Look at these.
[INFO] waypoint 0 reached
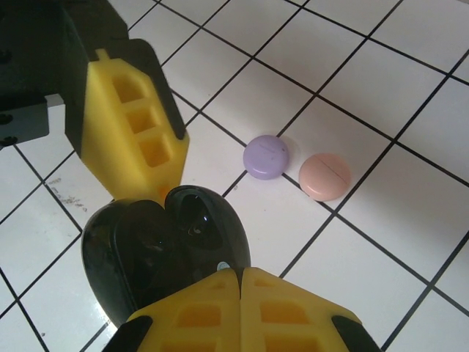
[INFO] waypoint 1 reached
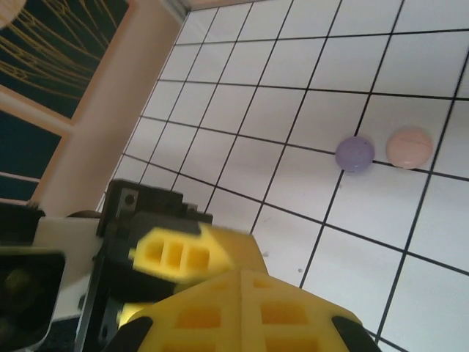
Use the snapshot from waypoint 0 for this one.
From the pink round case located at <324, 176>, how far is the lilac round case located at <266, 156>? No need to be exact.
6 cm
